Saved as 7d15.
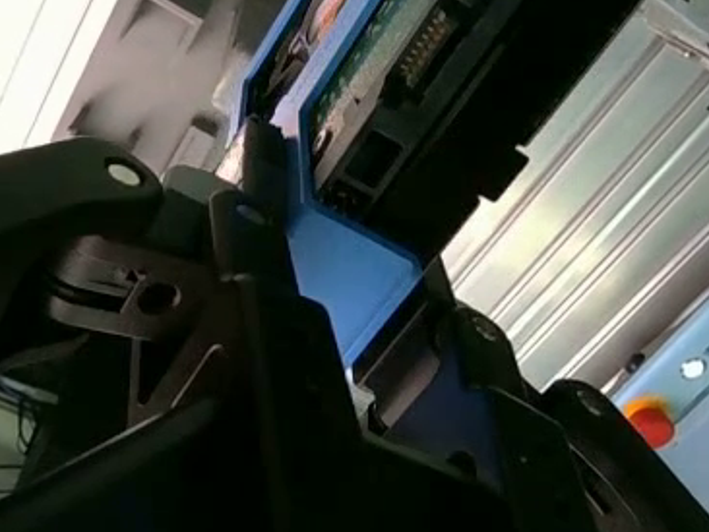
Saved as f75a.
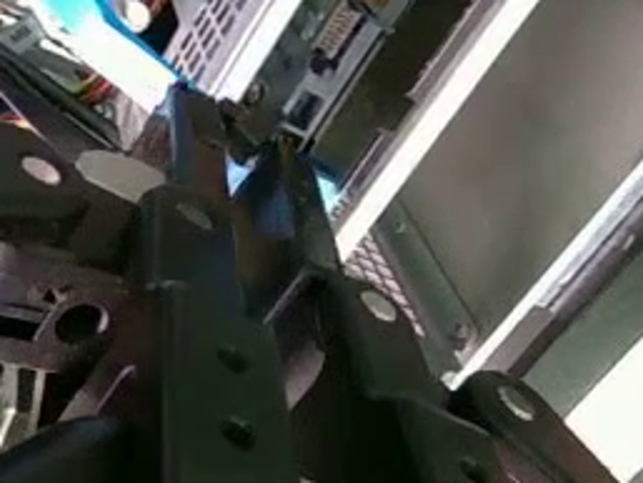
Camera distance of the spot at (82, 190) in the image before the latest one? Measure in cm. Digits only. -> 9.7
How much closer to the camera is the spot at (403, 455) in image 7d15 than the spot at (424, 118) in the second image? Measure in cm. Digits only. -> 11.9
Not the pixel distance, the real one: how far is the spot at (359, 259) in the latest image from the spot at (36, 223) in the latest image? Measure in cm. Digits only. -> 19.0
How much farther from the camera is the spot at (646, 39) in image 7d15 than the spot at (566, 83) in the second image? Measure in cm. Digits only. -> 19.3
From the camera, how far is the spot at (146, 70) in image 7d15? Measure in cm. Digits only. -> 43.9
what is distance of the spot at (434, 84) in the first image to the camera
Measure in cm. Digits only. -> 12.4
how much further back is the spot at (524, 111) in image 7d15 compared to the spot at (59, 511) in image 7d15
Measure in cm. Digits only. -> 6.1
